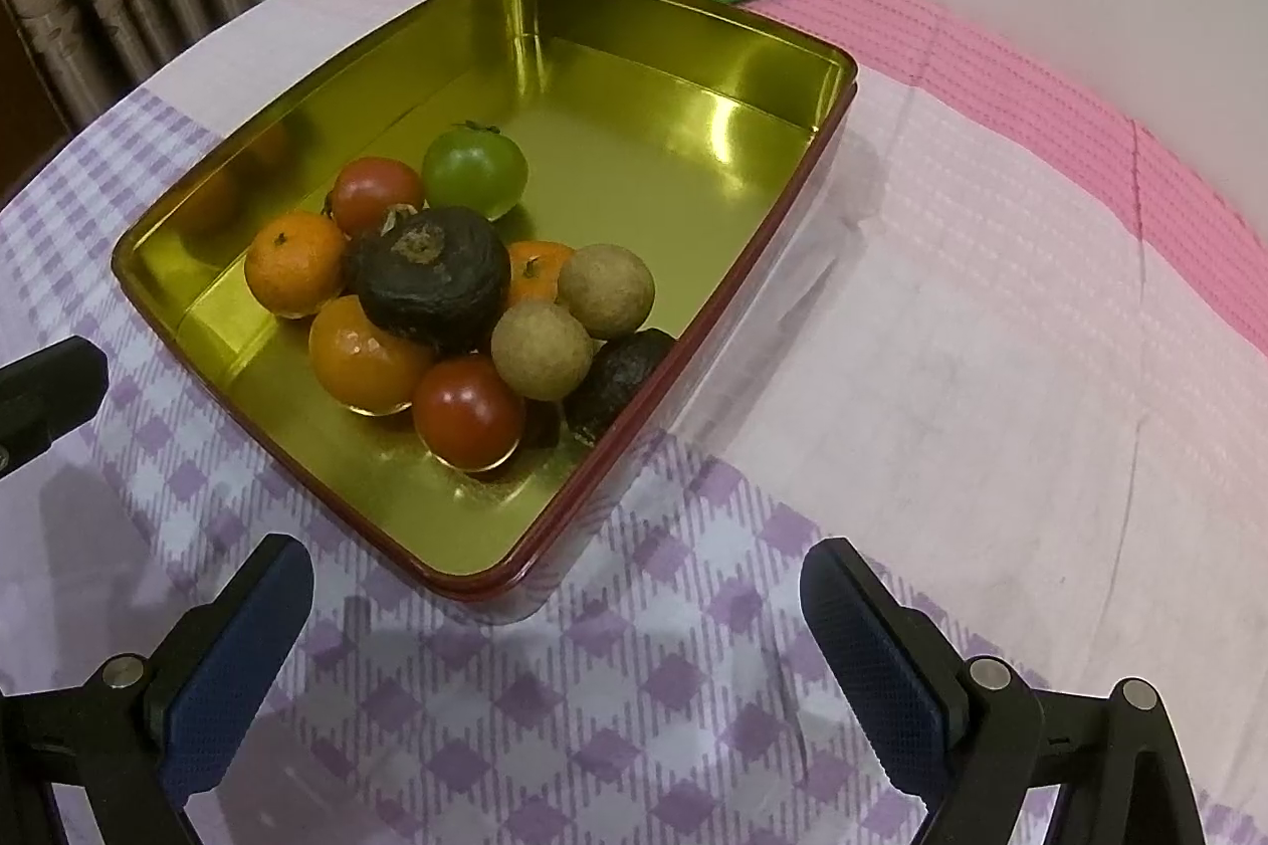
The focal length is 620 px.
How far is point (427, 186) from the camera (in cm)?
20.9
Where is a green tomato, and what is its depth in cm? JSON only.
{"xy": [476, 167], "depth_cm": 20.2}
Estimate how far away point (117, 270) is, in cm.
16.8
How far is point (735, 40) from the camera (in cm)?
22.9
